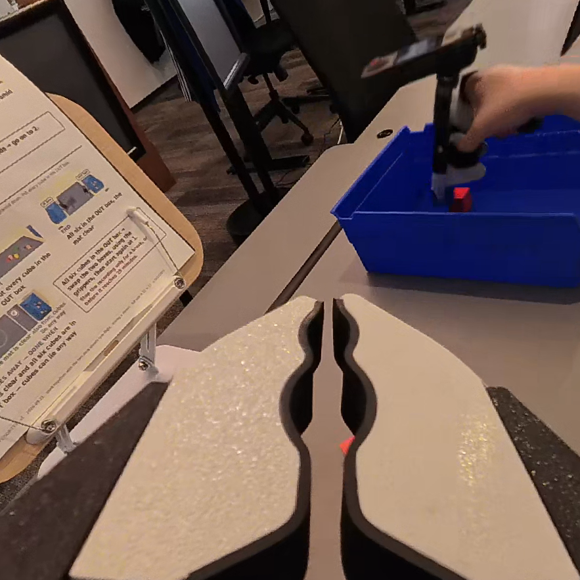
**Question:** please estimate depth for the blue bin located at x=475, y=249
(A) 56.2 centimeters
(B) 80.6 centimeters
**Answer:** A

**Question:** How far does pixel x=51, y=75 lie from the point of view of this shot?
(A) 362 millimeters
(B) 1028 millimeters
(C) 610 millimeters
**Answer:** B

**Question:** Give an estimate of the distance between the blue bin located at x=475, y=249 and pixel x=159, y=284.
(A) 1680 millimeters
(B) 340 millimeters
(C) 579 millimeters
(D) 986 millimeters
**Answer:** B

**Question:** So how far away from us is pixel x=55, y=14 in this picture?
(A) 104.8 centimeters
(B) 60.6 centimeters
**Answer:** A

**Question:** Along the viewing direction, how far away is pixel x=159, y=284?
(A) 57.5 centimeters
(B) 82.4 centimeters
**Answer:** A

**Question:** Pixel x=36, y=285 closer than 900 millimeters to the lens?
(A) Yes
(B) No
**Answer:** A

